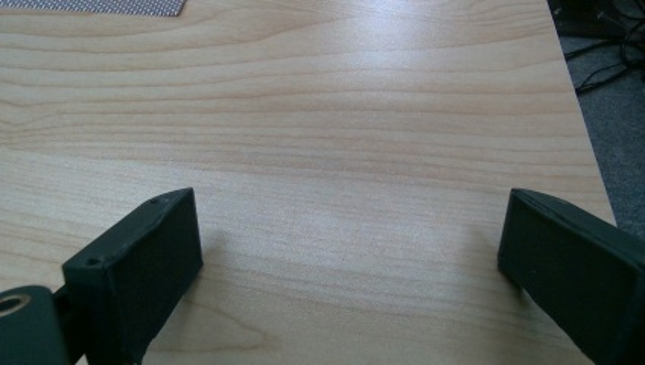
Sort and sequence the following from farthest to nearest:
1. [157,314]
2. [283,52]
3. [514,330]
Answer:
1. [283,52]
2. [514,330]
3. [157,314]

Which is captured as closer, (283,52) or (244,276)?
(244,276)

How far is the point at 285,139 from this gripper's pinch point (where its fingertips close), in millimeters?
32

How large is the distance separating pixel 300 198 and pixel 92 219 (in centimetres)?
6.7

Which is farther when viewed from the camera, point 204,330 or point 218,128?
point 218,128

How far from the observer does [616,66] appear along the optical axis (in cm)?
109.1

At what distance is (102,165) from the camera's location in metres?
0.114

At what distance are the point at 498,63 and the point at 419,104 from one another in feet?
0.138

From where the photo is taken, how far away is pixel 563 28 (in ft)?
3.912

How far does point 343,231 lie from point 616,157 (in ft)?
3.837

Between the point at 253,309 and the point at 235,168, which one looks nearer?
the point at 253,309

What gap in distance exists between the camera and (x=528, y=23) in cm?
14.7

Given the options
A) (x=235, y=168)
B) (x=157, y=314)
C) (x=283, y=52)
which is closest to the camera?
(x=157, y=314)

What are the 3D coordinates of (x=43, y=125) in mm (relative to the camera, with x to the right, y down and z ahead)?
(-103, -21, 122)

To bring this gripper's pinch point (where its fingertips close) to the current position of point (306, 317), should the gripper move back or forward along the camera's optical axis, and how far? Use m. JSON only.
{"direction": "back", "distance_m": 0.021}

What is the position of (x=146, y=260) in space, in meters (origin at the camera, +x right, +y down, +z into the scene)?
(-0.034, 0.015, 0.064)

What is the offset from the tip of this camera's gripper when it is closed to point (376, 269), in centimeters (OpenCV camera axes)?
(0.7, 1.9, -1.5)

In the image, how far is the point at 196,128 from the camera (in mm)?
121

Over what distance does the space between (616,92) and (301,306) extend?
1.372m

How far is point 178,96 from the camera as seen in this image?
0.128 metres

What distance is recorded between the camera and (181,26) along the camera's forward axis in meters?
0.146

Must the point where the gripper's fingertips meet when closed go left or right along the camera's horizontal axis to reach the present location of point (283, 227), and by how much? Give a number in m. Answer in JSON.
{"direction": "left", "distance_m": 0.021}

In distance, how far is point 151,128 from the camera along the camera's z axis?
12.1 centimetres

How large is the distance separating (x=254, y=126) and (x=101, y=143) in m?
0.055

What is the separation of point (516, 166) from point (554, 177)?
1.3 cm

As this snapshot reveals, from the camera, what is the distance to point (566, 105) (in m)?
0.126

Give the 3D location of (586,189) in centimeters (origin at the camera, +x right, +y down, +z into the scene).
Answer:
(8.8, 0.2, 10.9)
